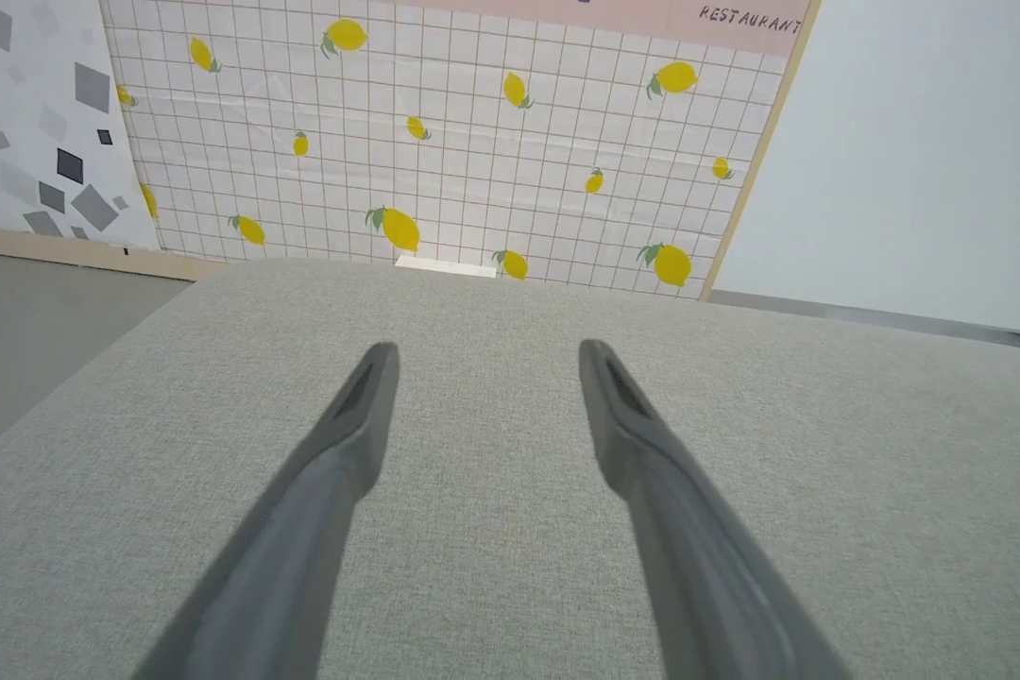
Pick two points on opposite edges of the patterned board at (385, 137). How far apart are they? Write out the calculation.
True size ≈ 125.4 cm
Edges: (124, 117), (748, 166)
Size in pixels = sqrt((748 - 124)^2 + (166 - 117)^2) = 626 px
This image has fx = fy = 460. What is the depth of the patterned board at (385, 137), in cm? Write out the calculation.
Depth = focal length * true size / size in pixels = 460 * 125.4 / 626 = 92.1 cm
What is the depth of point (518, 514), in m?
0.248
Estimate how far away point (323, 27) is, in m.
0.811
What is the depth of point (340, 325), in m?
0.390
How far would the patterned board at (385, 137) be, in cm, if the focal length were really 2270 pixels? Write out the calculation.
Depth = focal length * true size / size in pixels = 2270 * 125.4 / 626 = 454.7 cm
